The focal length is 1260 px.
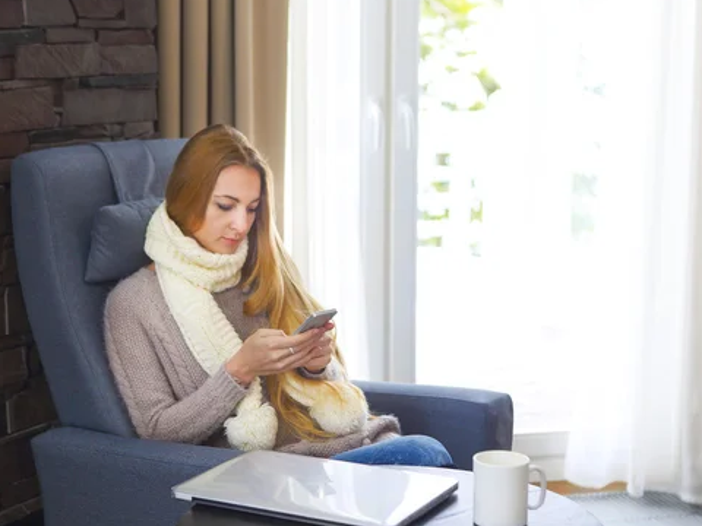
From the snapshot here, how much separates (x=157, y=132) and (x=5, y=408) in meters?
0.76

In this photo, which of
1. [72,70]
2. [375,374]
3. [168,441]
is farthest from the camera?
[375,374]

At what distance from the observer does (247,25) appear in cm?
283

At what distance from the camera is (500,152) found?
3311 mm

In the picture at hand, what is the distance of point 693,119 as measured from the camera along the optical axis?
319cm

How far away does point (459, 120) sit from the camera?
3.29m

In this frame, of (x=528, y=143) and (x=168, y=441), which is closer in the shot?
(x=168, y=441)

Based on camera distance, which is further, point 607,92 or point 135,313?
point 607,92

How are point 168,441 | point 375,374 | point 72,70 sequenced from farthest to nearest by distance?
point 375,374, point 72,70, point 168,441

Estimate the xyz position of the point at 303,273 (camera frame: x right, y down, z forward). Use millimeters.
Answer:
(-116, 27, 3065)

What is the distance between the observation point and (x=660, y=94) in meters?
3.19

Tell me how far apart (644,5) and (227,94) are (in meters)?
1.11

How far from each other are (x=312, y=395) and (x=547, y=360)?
1384mm

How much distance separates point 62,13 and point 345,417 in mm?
932

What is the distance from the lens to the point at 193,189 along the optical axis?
211cm

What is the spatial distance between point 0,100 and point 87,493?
0.71m

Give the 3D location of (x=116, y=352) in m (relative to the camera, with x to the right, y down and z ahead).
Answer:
(-0.39, 0.15, 2.09)

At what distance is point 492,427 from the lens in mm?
2313

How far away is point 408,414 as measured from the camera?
94.0 inches

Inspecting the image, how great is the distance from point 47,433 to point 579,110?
5.87 feet

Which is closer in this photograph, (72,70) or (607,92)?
(72,70)

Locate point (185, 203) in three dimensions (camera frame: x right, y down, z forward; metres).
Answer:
(-0.28, -0.10, 2.12)

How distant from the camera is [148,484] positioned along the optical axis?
76.8 inches
